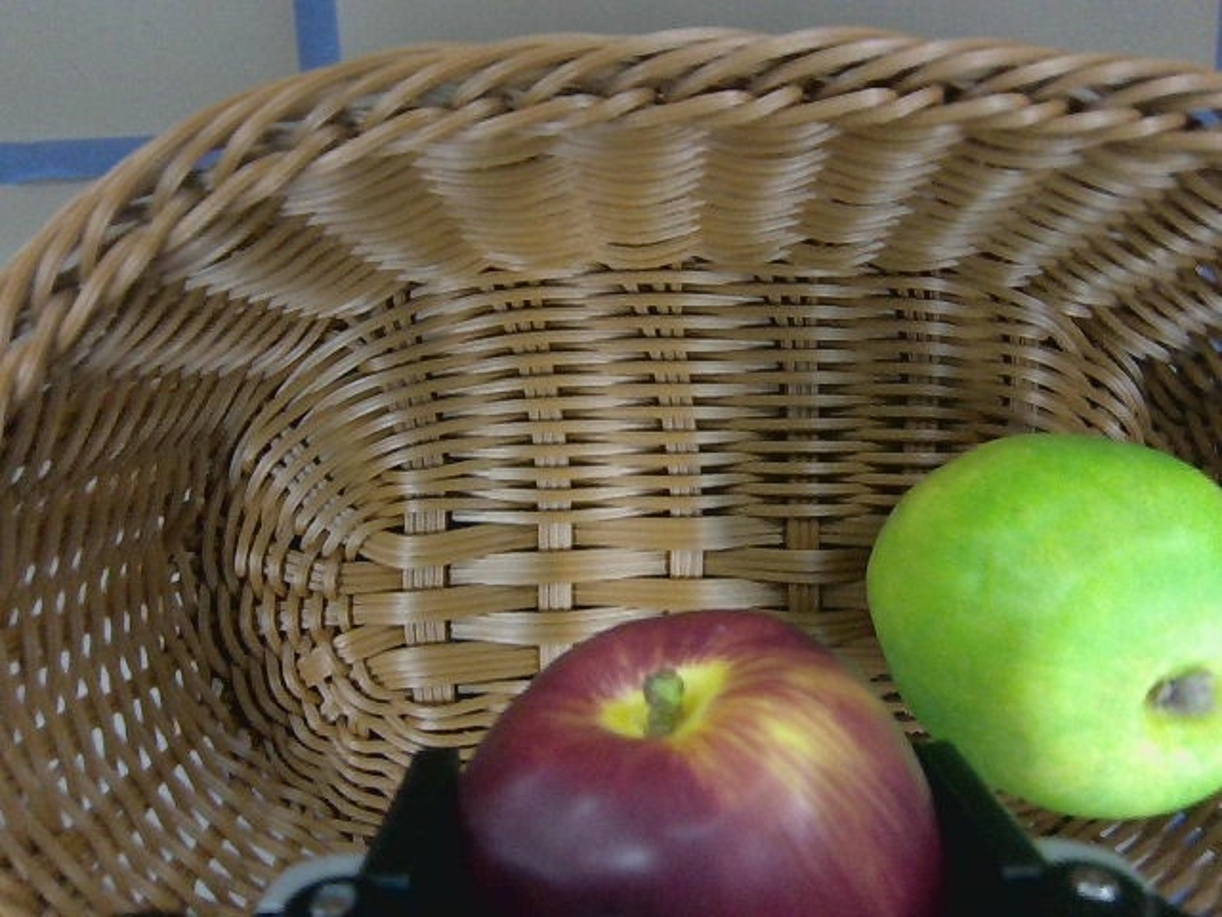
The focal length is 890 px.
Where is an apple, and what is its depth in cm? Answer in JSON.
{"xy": [697, 765], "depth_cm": 12.5}
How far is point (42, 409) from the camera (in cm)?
16.7
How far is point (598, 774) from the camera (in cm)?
12.6
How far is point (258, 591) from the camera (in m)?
0.23
